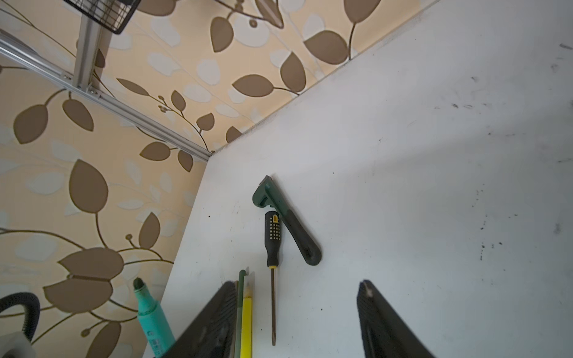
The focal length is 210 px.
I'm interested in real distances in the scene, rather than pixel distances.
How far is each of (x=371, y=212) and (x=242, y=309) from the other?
0.270 metres

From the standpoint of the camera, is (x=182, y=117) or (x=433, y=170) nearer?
(x=433, y=170)

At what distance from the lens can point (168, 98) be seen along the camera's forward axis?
0.656 m

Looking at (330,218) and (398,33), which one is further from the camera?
(398,33)

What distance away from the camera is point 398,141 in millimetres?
284

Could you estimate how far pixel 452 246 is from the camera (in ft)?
0.653

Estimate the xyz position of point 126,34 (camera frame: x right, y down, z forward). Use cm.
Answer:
(-37.5, -31.9, 50.0)

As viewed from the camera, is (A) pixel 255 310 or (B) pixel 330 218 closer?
(B) pixel 330 218

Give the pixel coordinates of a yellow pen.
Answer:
[246, 327]

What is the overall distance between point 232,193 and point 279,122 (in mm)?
223

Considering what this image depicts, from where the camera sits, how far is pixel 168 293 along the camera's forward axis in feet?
2.017

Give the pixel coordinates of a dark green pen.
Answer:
[240,299]

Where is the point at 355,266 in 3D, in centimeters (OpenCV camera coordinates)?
(8.8, 10.4, 26.1)

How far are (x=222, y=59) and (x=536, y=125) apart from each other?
22.34 inches

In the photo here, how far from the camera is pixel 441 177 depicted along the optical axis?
228 mm

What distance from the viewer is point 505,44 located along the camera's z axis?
0.761ft

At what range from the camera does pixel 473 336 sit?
16.7 cm

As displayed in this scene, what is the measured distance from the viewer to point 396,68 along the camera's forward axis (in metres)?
0.338

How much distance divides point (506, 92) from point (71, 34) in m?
0.864
